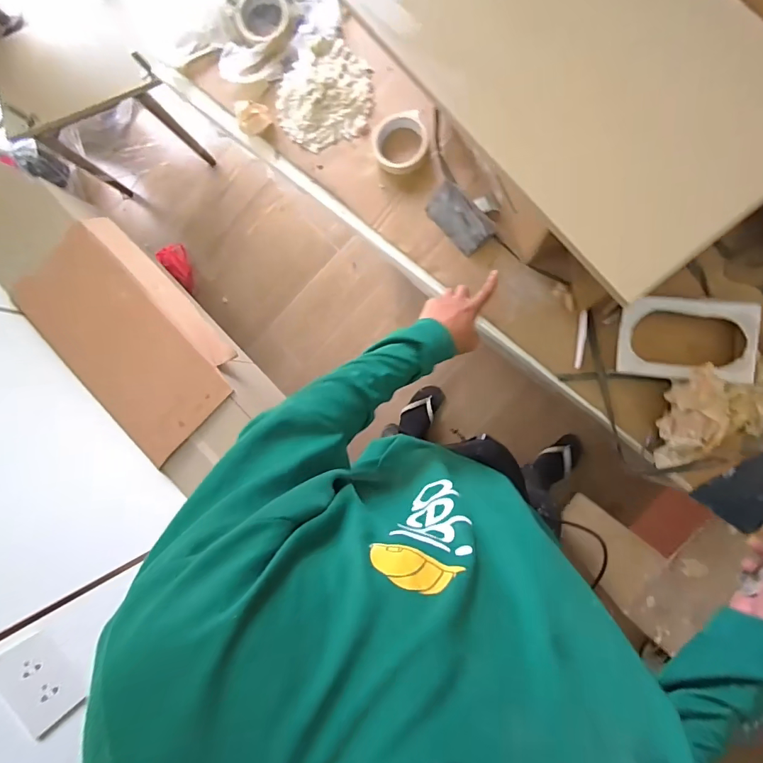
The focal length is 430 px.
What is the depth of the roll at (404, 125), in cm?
75.2
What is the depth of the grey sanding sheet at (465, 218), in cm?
72.8
